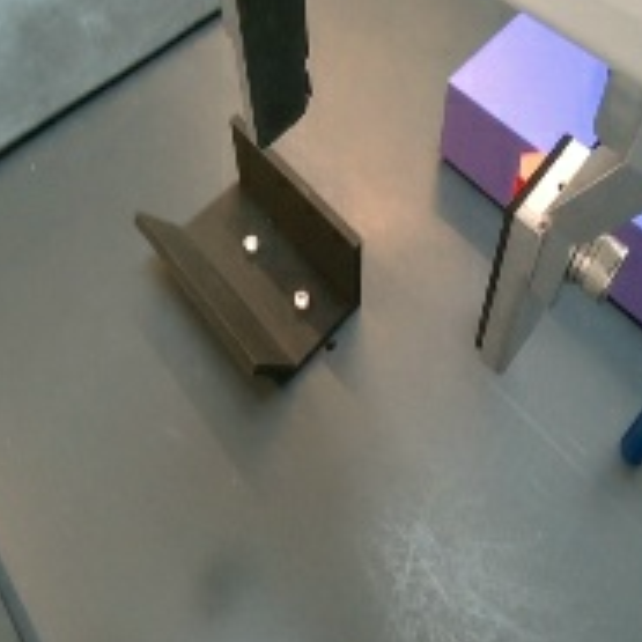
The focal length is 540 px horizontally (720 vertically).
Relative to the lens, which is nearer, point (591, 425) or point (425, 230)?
point (591, 425)

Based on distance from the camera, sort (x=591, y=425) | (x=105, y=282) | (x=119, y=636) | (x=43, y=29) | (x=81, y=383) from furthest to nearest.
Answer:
(x=43, y=29), (x=105, y=282), (x=81, y=383), (x=591, y=425), (x=119, y=636)

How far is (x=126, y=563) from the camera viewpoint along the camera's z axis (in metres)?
0.293

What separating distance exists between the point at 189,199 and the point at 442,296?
0.193 m

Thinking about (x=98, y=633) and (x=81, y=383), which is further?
(x=81, y=383)

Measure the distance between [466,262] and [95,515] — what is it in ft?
0.855

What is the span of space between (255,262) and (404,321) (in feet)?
0.345

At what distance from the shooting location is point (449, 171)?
40.8 centimetres

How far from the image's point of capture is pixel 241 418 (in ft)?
1.072

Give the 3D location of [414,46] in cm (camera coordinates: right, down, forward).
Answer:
(8.3, -18.3, 47.7)

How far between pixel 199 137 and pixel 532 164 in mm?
267

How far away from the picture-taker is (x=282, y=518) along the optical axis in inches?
11.79

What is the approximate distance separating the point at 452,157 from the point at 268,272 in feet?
0.508

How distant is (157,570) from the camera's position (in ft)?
0.952

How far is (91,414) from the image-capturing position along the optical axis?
33.2 cm

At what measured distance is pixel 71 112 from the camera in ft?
1.485

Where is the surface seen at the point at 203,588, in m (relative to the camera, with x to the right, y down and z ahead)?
(-0.061, 0.105, 0.285)

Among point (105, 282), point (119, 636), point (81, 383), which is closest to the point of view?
point (119, 636)

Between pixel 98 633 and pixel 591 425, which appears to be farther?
pixel 591 425

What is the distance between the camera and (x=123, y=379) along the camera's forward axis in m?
0.341

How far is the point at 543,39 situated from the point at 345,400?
250 millimetres

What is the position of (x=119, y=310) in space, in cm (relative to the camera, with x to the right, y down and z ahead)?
(-13.2, -0.5, 36.4)

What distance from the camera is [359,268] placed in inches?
13.11
